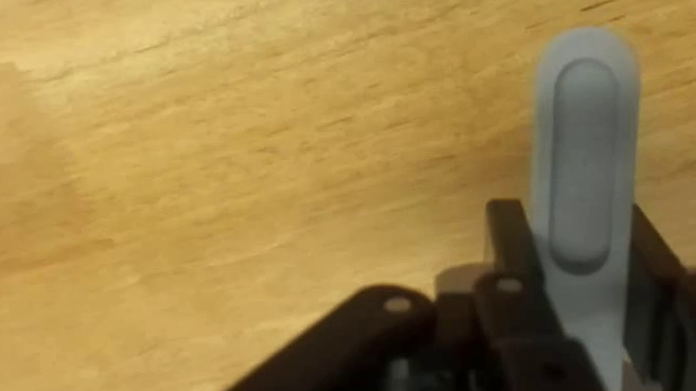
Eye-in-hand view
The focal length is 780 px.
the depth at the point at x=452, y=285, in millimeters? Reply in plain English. Relative to the camera, the point at x=452, y=285 sits at a depth of 144 millimeters.
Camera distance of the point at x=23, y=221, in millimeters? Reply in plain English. The point at x=23, y=221 appears at a camera distance of 309 millimeters.
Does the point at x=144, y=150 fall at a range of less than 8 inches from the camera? No.
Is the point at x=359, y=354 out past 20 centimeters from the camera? No.
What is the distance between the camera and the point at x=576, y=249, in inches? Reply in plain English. The z-distance from the camera to the point at x=576, y=249 is 5.7 inches.
